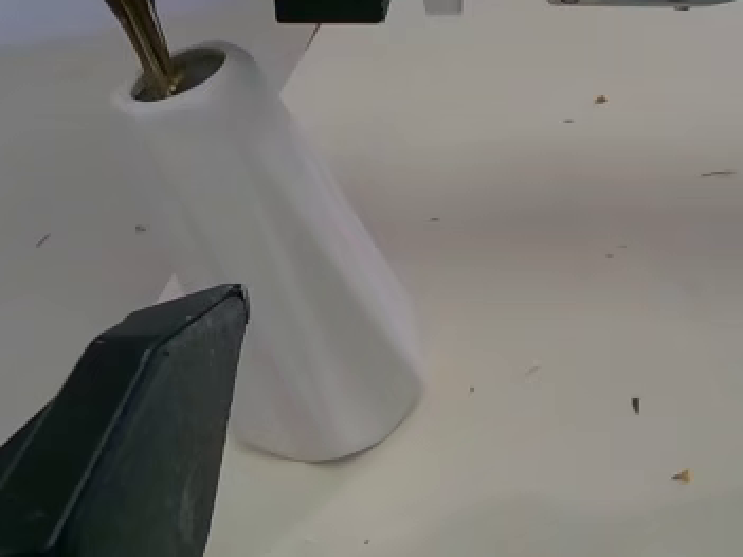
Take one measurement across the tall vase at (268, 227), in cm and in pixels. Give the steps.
Real size ≈ 15.0 cm
Opposite edges: (201, 48), (353, 452)
Size in pixels = √((353 − 201)² + (452 − 48)²) = 432 px
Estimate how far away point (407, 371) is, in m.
0.311
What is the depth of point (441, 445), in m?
0.306
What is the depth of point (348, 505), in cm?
29.8
